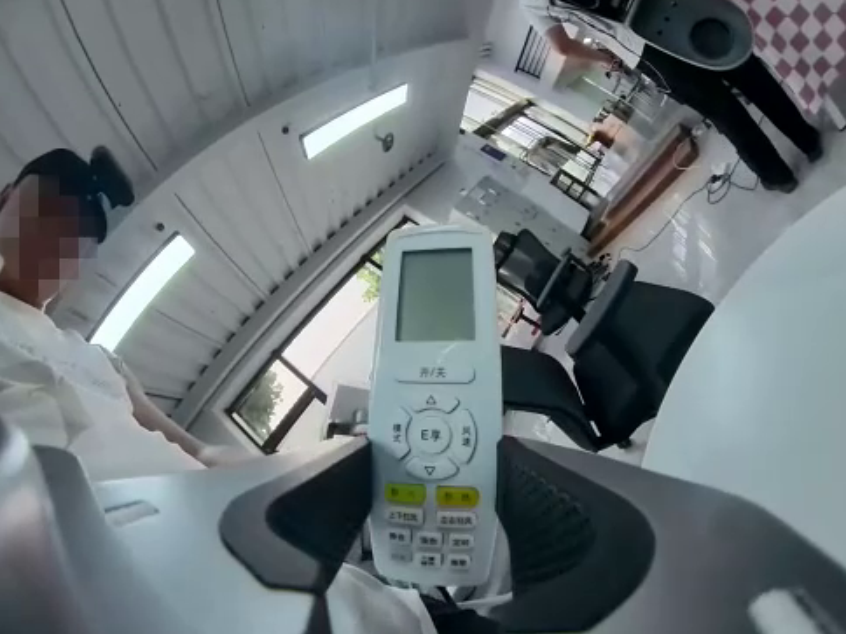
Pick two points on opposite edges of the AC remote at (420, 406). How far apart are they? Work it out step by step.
Actual size ≈ 5.2 cm
Edges: (367, 403), (503, 411)
Size in the image = √((503 - 367)² + (411 - 403)²) = 136 px
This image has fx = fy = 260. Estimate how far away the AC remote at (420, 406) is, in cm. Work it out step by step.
Depth = focal length · actual size / size in the image = 260 · 5.2 / 136 = 9.9 cm
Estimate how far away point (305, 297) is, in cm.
292.9
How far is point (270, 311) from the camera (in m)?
2.699
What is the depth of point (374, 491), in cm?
8.9
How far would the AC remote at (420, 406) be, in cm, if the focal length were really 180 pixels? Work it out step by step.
Depth = focal length · actual size / size in the image = 180 · 5.2 / 136 = 6.9 cm
